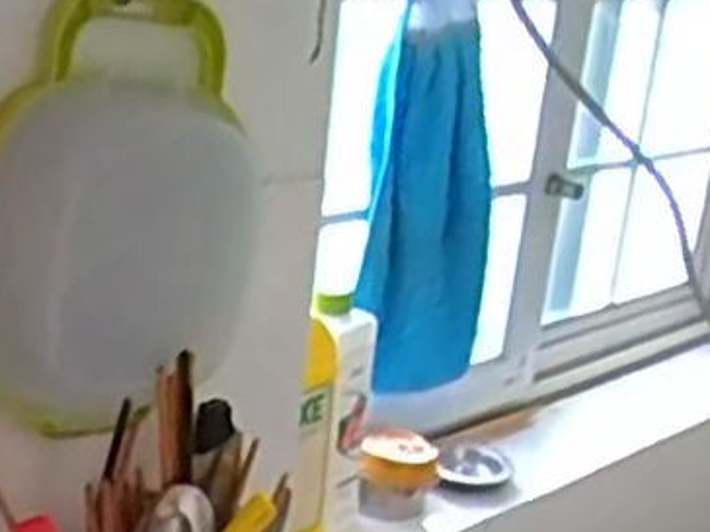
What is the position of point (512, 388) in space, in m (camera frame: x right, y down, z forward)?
(0.145, 0.114, 1.218)

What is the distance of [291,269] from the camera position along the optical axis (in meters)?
0.819

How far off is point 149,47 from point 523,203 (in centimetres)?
54.5

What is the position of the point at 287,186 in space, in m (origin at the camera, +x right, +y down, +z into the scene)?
(-0.041, -0.048, 0.794)

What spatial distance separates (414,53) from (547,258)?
0.294 m

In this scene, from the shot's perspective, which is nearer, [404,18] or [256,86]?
[256,86]

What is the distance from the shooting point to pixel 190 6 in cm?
68.4

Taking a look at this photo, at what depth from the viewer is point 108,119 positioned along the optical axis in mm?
648

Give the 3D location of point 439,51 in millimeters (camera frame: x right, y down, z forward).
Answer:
(64, -162, 1000)

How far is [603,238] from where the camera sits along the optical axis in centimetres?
132.0

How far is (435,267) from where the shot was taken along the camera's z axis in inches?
41.60

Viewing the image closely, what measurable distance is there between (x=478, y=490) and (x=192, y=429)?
1.531 ft

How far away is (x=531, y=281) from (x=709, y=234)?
312 mm

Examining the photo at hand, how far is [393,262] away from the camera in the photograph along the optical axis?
1.034m

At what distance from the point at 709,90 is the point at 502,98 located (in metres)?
0.332

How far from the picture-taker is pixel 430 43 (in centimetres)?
99.7

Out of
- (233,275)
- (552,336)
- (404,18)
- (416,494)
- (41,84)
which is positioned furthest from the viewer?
(552,336)

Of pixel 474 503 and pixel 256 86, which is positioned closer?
pixel 256 86

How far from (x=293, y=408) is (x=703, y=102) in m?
0.685

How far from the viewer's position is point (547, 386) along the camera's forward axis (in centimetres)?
123.6

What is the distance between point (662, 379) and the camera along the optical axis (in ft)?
4.257

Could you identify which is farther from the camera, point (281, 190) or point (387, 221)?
point (387, 221)

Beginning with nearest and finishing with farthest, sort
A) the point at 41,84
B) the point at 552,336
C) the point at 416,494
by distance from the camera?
the point at 41,84 → the point at 416,494 → the point at 552,336
